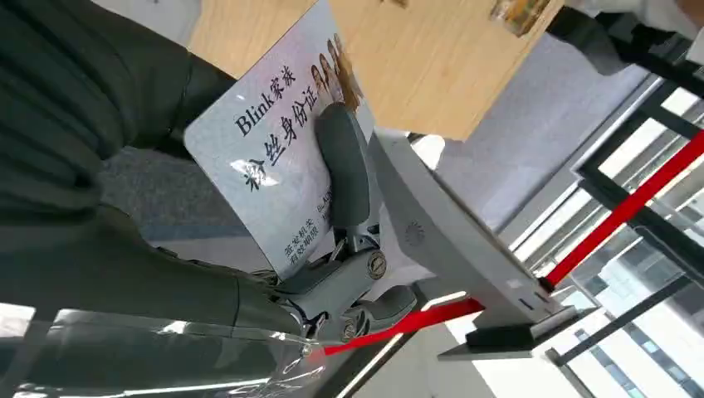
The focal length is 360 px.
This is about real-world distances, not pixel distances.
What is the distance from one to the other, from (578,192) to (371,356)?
2447 mm

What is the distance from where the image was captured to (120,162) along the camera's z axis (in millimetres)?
1119

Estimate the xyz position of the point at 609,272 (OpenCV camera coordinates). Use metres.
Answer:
(2.182, 0.602, 3.019)

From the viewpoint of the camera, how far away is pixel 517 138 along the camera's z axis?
229.7 cm

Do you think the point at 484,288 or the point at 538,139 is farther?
the point at 538,139

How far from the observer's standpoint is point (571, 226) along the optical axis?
3.33m

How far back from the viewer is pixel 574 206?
3219mm

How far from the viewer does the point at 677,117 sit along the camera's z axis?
8.477 ft

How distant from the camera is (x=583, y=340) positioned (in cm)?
307.9

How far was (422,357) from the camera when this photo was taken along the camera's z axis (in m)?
3.07

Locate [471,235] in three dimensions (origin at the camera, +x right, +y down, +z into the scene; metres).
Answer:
(0.425, 0.123, 1.287)

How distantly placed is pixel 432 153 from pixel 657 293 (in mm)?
2241

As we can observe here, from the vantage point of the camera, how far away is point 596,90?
2.37m

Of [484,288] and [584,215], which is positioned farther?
[584,215]

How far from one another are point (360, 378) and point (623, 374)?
228.2cm

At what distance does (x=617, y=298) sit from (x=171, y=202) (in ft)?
11.16

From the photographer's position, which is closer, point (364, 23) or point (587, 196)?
point (364, 23)

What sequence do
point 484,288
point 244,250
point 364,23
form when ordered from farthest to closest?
1. point 244,250
2. point 484,288
3. point 364,23

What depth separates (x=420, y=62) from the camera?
434 mm

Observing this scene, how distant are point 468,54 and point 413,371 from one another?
3177 mm

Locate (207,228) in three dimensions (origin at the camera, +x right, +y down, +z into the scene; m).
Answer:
(-0.610, 0.113, 1.511)

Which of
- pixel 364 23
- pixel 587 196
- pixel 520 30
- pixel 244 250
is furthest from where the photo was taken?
pixel 587 196

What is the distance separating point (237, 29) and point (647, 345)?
3682 millimetres
